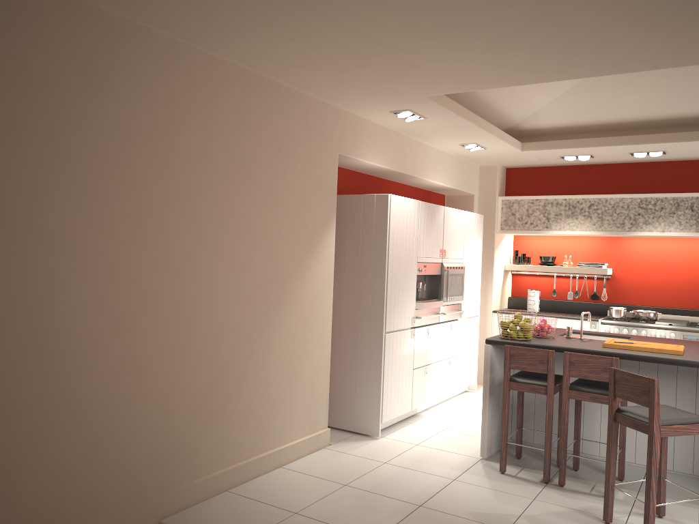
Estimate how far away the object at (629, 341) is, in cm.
490.5
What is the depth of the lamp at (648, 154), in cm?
697.5
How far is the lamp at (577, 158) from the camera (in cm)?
738.8
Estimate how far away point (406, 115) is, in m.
5.53
